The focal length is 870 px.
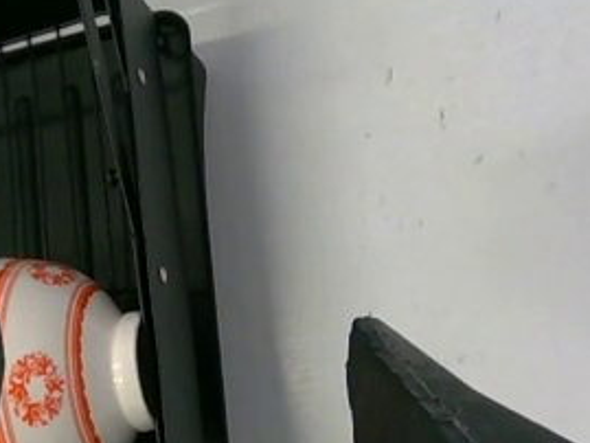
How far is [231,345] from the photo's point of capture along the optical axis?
1.466 feet

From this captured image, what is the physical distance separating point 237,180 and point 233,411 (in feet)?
0.401

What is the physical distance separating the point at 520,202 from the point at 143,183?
0.185 m

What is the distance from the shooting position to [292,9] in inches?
19.13

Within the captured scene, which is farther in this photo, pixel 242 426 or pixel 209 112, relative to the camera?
pixel 209 112

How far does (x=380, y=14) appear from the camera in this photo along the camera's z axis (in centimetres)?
47.4

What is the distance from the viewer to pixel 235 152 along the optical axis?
0.473m

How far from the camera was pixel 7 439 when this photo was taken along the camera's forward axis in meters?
0.309

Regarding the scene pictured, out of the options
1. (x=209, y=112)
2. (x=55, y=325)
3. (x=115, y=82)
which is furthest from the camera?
(x=209, y=112)

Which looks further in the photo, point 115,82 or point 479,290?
point 479,290

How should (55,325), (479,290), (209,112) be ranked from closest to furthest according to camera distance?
(55,325) < (479,290) < (209,112)

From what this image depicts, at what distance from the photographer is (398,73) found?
1.519 feet

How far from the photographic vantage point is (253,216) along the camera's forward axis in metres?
0.462

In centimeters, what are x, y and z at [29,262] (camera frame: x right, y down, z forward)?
(-11.1, 1.7, 35.3)

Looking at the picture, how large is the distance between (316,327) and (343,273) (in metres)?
0.031

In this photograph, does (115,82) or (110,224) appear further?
(110,224)

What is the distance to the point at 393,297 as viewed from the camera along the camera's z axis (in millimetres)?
435

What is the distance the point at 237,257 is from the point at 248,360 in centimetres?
5.5

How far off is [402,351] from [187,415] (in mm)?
250

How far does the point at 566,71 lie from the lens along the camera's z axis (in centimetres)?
44.3

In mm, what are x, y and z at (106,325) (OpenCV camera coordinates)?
(-76, 42, 343)

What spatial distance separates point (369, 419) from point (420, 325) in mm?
305

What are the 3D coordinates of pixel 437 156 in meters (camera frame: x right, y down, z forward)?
(0.071, -0.033, 0.447)
